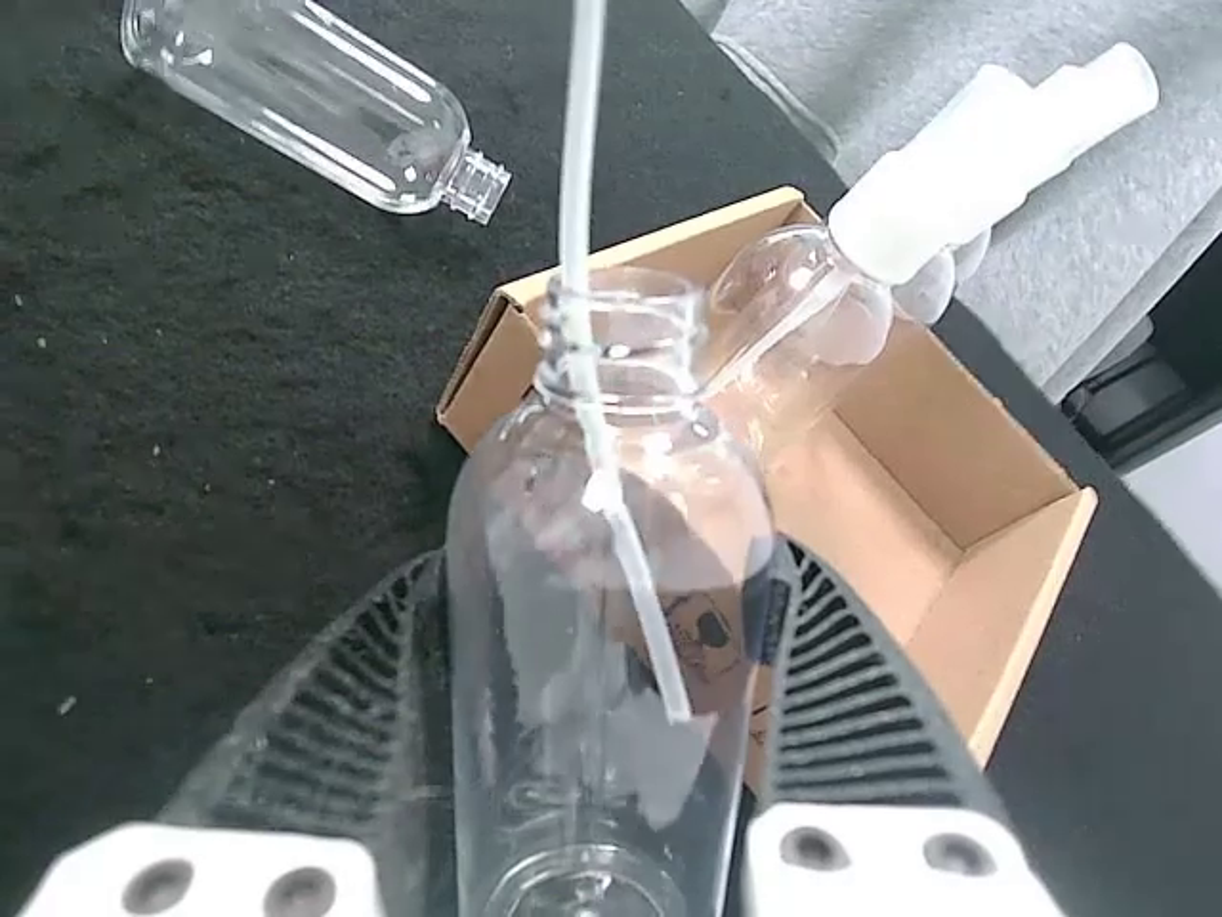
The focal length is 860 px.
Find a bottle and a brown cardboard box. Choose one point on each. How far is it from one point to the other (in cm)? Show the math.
Bottle: at (596, 803), depth ≈ 12.1 cm
Brown cardboard box: at (919, 488), depth ≈ 31.5 cm
Offset across the image ≈ 12.1 cm
Depth offset = 31.5 - 12.1 = 19.4 cm
Total distance = √(offset across the image² + depth offset²) = √(12.1² + 19.4²) = 22.9 cm
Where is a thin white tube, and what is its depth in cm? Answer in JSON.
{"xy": [604, 491], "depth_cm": 11.4}
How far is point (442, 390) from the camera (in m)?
0.240
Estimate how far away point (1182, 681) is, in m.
0.340
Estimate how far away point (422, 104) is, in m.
0.252
